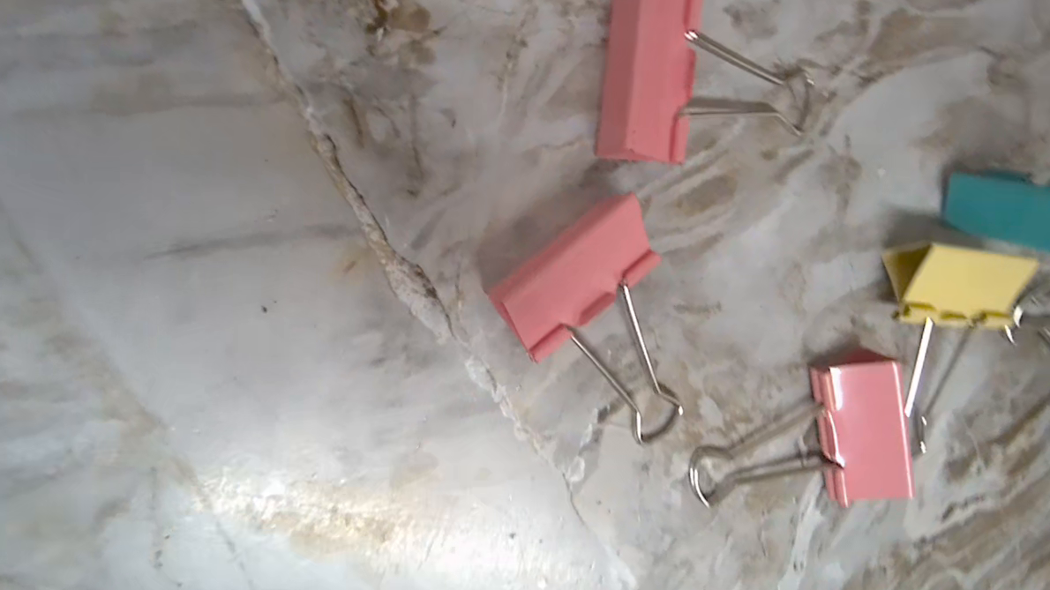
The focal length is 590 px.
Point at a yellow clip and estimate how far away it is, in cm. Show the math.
Location: (960, 287)
Endpoints: (890, 280), (1020, 292)
Size in pixels = sqrt((1020 - 890)**2 + (292 - 280)**2) = 131 px
True size ~ 5.1 cm
Depth = focal length * true size / size in pixels = 590 * 5.1 / 131 = 23.0 cm
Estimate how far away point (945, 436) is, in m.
0.24
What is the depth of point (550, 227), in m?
0.19
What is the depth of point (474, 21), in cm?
17.6
